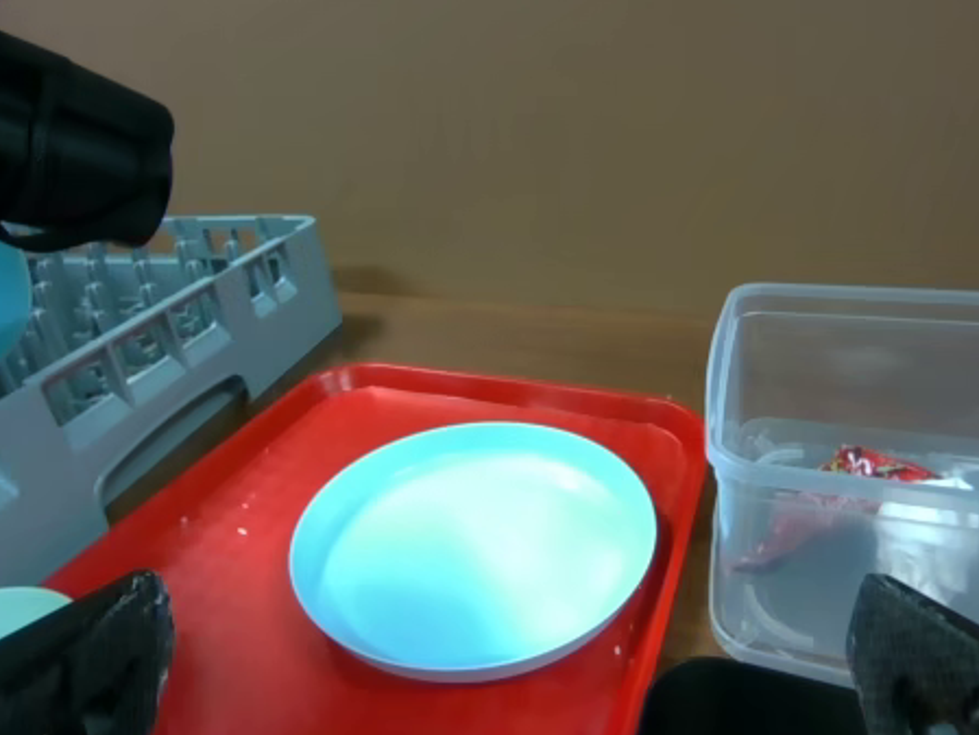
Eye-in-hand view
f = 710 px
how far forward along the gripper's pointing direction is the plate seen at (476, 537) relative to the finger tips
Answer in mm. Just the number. 228
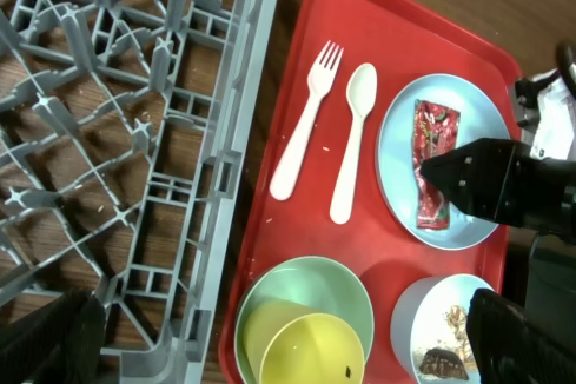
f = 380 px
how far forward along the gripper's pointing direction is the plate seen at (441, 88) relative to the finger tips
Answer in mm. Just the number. 341
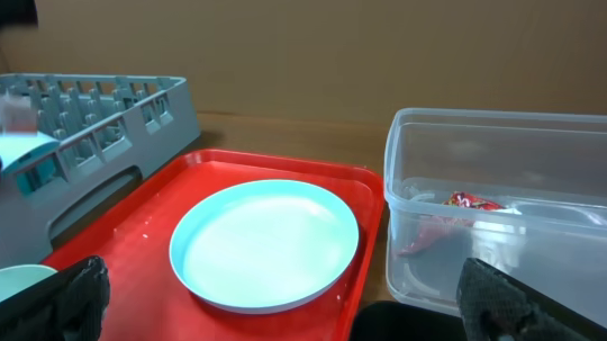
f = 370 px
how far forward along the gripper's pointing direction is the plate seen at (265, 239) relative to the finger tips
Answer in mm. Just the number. 229
